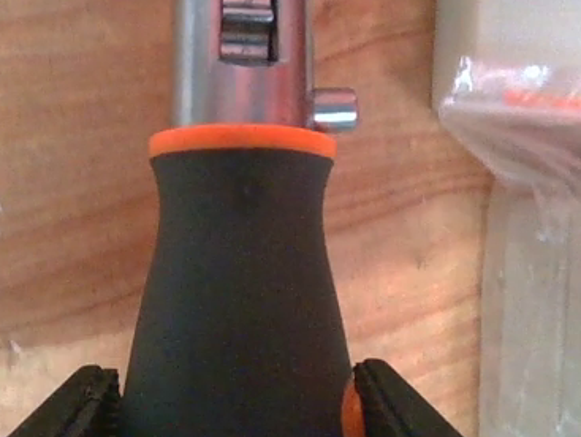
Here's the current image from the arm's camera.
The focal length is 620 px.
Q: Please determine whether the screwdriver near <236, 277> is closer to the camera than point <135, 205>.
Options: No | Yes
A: Yes
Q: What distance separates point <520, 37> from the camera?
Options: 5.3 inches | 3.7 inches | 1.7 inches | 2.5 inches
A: 5.3 inches
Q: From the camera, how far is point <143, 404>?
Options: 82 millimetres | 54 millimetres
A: 82 millimetres
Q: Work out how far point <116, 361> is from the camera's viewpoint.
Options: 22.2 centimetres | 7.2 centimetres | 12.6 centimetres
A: 12.6 centimetres
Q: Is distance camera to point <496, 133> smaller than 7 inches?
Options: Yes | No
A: Yes
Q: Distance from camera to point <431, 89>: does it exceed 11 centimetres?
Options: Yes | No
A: Yes
